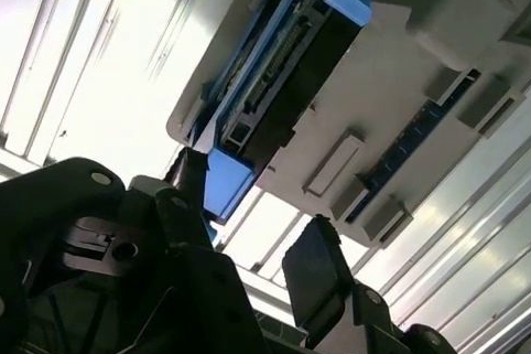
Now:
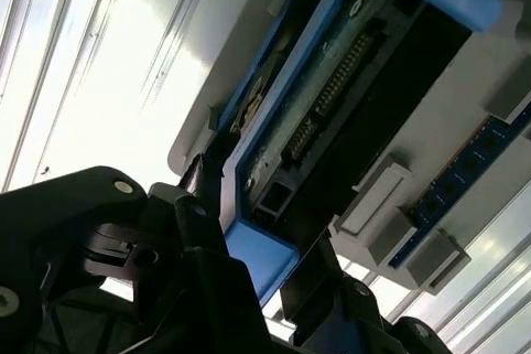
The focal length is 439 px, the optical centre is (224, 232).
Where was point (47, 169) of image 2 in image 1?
[65, 132]
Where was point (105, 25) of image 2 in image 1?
[119, 14]
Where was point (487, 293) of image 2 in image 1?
[432, 254]
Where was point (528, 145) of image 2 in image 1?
[459, 125]
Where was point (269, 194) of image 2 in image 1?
[235, 130]
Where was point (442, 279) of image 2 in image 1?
[390, 235]
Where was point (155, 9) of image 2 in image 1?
[160, 2]
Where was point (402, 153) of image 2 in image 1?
[358, 128]
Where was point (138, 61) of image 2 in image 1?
[144, 44]
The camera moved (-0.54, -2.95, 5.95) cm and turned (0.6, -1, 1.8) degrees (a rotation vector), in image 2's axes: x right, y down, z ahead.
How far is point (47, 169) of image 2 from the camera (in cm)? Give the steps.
Same point in image 1: (65, 132)
Lens distortion: small
With the camera's turn undone = (65, 132) rotated by (-0.6, 1, -1.8) degrees = (71, 142)
Shift in y = 142 - 169 = -27 px
Pixels from centre = 142 - 232 = -90 px
Depth = (focal length * move down - pixels from centre * move ahead) / shift = (439 * (-2.95) - (-90) * 5.95) / (-27) = (-1295.05 - (-535.5)) / (-27) = -759.55 / (-27) = 28.1 cm
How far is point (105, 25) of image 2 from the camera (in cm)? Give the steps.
Same point in image 1: (119, 14)
Lens distortion: small
With the camera's turn undone = (119, 14) rotated by (-0.6, 1, -1.8) degrees = (121, 24)
Shift in x = 121 - 105 = 16 px
Pixels from centre = 121 - 224 = -103 px
Depth = (focal length * move right - pixels from centre * move ahead) / shift = (439 * (-0.54) - (-103) * 5.95) / 16 = (-237.06 - (-612.85)) / 16 = 375.79 / 16 = 23.5 cm
